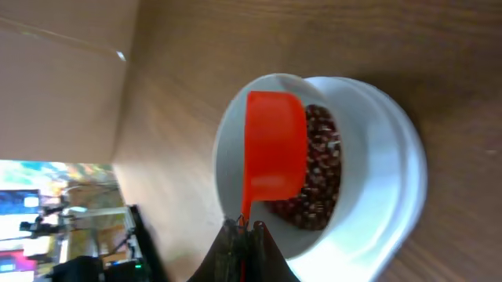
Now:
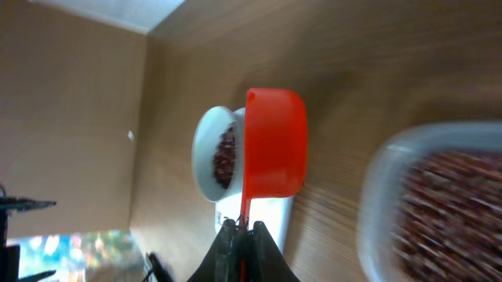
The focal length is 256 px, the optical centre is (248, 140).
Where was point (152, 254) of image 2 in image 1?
[135, 206]
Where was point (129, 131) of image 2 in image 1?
[120, 52]
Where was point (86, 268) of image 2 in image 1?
[69, 180]
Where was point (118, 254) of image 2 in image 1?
[102, 172]
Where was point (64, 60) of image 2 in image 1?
out of view
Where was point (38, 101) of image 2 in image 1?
out of view
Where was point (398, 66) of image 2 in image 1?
out of view
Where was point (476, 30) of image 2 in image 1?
out of view
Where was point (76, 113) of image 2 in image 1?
[48, 12]
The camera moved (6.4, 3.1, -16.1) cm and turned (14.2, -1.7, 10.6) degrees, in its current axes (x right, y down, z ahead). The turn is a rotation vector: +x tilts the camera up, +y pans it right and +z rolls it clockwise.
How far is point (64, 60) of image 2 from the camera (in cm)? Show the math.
Match in image 1: out of view, so can't triangulate
Depth by eye ≈ 89.0 cm
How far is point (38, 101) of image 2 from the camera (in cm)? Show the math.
Match in image 1: out of view, so can't triangulate
Depth by eye ≈ 86.4 cm
